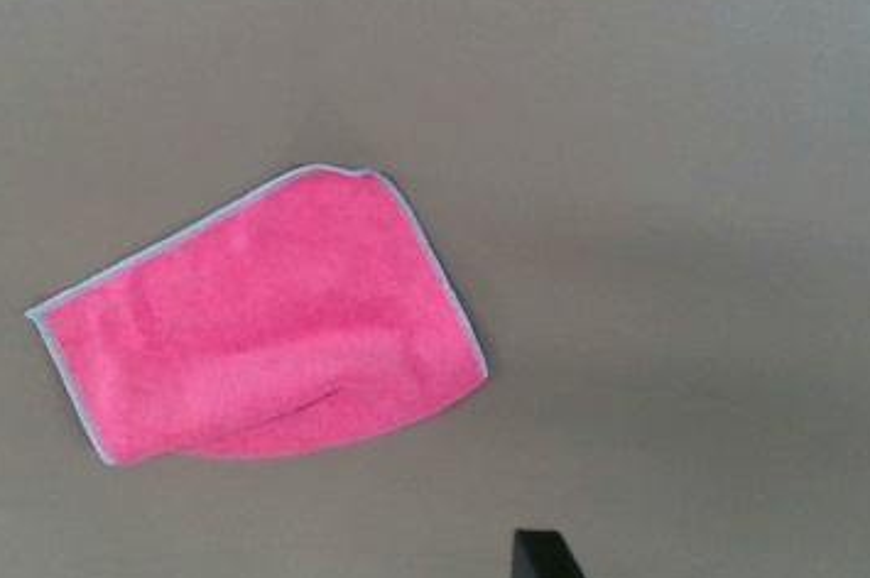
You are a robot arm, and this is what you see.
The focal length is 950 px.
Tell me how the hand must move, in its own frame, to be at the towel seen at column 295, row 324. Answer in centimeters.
right: 0.9, down: 6.0 and forward: 40.7
